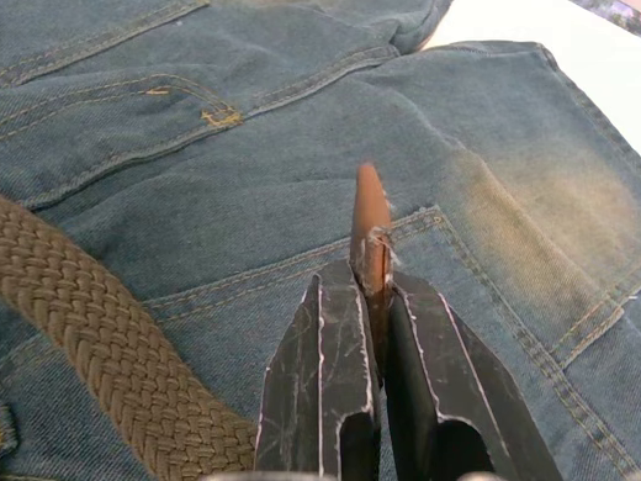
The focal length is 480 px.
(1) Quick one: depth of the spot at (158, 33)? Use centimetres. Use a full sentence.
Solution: The z-distance from the camera to the spot at (158, 33) is 24.9 cm.
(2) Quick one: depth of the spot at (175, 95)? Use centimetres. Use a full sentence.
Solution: The z-distance from the camera to the spot at (175, 95) is 22.2 cm.
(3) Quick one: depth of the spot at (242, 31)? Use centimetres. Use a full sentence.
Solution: The z-distance from the camera to the spot at (242, 31) is 27.2 cm.
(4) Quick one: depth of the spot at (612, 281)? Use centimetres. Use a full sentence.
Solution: The z-distance from the camera to the spot at (612, 281) is 26.0 cm.
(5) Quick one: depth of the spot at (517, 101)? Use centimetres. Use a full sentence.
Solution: The z-distance from the camera to the spot at (517, 101) is 33.3 cm.
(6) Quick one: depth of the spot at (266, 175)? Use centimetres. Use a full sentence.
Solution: The z-distance from the camera to the spot at (266, 175) is 21.7 cm.
